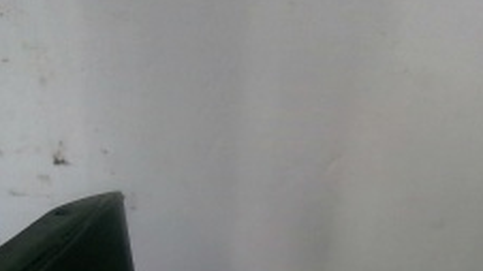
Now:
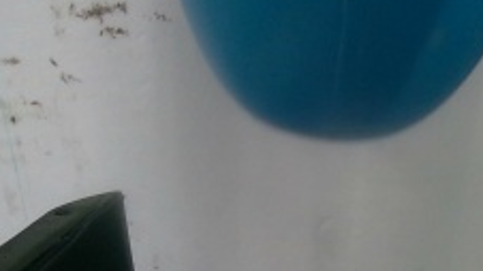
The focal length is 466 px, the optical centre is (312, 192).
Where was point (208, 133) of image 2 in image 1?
[200, 44]
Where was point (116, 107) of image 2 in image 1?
[89, 6]
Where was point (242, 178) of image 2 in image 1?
[239, 102]
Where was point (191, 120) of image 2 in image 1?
[180, 27]
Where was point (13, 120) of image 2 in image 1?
out of view
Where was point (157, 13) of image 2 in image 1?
out of view
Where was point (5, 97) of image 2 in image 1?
out of view
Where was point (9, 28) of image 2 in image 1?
out of view
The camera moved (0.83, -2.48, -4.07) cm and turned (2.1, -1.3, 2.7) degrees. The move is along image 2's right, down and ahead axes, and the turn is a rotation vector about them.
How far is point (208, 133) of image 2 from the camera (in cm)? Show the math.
In image 1: (200, 44)
Lens distortion: small
Without the rotation = (200, 44) rotated by (-2.1, 1.3, -2.7) degrees = (206, 68)
Parallax in y = 68 - 133 = -65 px
Pixels from centre = 68 - 192 = -124 px
Depth = (focal length * move down - pixels from centre * move ahead) / parallax = (466 * (-2.48) - (-124) * (-4.07)) / (-65) = (-1155.68 - 504.68) / (-65) = -1660.36 / (-65) = 25.5 cm
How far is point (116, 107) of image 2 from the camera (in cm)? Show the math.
In image 1: (89, 6)
Lens distortion: small
Without the rotation = (89, 6) rotated by (-2.1, 1.3, -2.7) degrees = (97, 38)
Parallax in y = 38 - 107 = -69 px
Pixels from centre = 38 - 192 = -154 px
Depth = (focal length * move down - pixels from centre * move ahead) / parallax = (466 * (-2.48) - (-154) * (-4.07)) / (-69) = (-1155.68 - 626.78) / (-69) = -1782.46 / (-69) = 25.8 cm
